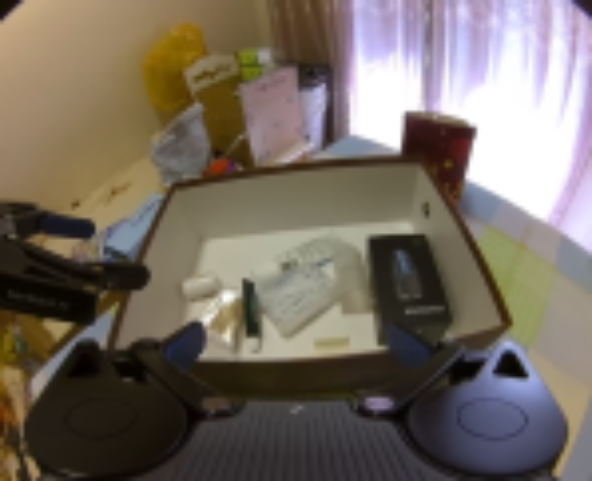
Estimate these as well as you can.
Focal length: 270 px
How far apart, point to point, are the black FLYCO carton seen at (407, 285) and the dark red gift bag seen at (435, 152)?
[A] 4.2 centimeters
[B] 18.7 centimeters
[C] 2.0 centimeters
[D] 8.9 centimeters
[B]
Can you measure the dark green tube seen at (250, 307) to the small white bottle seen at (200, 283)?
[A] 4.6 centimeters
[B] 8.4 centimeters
[B]
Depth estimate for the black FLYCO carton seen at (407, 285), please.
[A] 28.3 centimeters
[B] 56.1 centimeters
[A]
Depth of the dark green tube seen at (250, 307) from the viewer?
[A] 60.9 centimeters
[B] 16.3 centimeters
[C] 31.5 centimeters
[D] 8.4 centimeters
[C]
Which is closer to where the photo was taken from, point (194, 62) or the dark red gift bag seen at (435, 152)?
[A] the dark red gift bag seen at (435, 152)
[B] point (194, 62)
[A]
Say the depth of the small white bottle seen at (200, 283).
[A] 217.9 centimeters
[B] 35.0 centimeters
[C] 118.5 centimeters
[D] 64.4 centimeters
[B]
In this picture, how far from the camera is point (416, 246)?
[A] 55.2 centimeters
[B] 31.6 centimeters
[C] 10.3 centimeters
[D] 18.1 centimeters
[B]
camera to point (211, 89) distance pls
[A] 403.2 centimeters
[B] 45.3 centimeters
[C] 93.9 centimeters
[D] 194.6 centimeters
[C]
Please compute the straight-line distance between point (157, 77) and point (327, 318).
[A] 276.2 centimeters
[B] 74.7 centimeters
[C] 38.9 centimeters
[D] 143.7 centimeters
[D]
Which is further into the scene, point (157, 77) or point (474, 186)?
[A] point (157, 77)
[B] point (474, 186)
[A]
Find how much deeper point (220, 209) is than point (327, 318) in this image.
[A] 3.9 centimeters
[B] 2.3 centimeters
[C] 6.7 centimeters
[C]
